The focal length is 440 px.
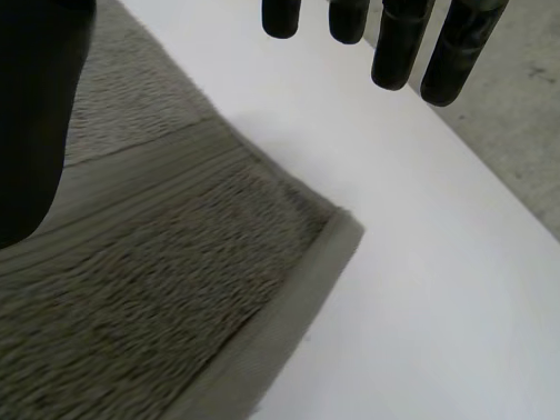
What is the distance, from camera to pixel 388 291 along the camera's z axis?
0.838ft

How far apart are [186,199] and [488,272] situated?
26.6 centimetres

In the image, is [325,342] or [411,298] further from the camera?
[411,298]

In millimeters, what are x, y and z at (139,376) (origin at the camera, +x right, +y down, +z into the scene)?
(-46, 54, 143)

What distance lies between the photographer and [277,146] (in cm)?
27.5

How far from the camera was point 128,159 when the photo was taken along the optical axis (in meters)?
0.192

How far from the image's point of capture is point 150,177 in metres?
0.195

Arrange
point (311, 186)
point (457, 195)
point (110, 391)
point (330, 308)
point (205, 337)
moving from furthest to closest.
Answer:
point (457, 195)
point (311, 186)
point (330, 308)
point (205, 337)
point (110, 391)

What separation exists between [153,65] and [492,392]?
0.900 feet

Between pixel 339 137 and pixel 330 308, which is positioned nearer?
pixel 330 308

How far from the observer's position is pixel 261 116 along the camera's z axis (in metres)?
0.283

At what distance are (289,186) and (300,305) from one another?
78mm

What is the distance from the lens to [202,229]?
19.7cm

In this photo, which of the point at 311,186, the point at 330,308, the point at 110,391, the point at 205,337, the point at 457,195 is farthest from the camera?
the point at 457,195

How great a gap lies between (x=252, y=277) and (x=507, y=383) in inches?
7.50

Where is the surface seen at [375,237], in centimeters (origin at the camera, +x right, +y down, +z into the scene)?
(6.0, 1.7, 28.1)

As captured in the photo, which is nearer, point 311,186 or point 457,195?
point 311,186

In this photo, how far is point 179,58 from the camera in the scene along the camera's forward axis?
0.262 m

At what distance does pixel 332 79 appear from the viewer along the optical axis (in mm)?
401

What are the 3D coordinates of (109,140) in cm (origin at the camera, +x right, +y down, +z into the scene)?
(-7.6, -3.1, 19.1)

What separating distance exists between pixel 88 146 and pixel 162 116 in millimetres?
51

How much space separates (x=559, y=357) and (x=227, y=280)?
0.303 meters

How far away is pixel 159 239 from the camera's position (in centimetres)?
17.9
